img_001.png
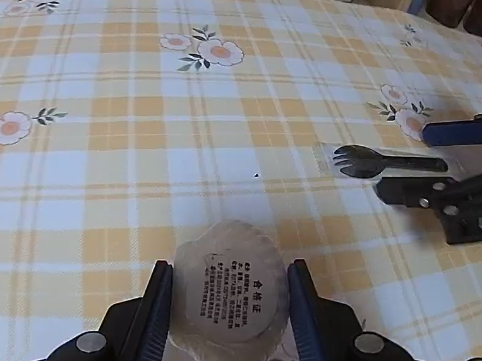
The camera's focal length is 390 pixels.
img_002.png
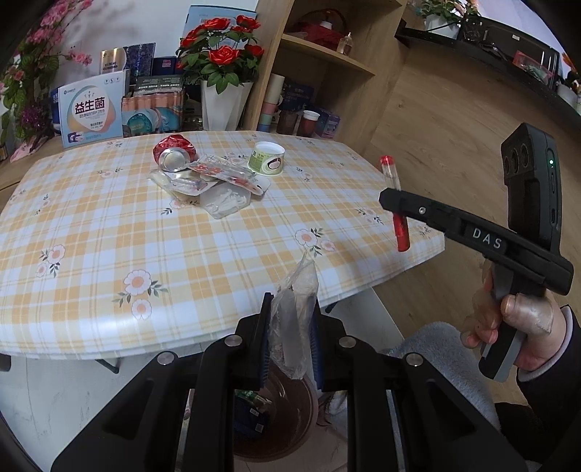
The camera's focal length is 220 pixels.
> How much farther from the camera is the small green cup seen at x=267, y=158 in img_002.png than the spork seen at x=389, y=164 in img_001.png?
0.196 m
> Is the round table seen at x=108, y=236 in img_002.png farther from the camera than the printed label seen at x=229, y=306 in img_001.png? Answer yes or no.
yes
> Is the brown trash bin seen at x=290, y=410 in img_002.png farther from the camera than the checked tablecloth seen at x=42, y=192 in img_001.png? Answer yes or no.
yes
